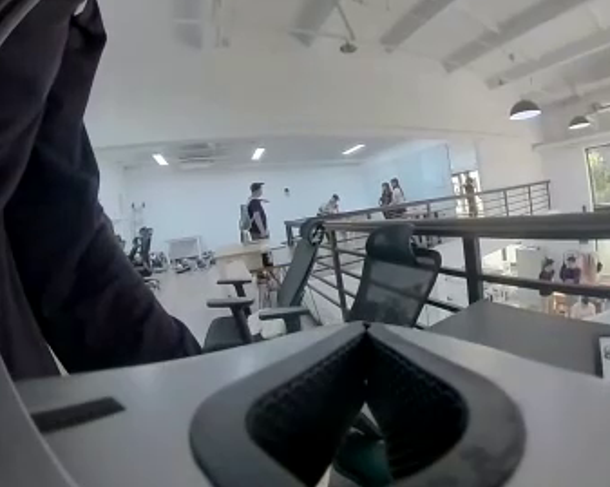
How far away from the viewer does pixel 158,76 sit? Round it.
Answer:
315 cm
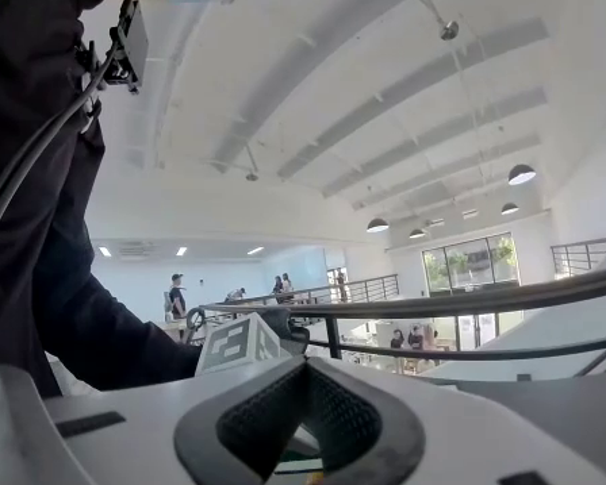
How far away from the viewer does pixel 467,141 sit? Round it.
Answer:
349 cm
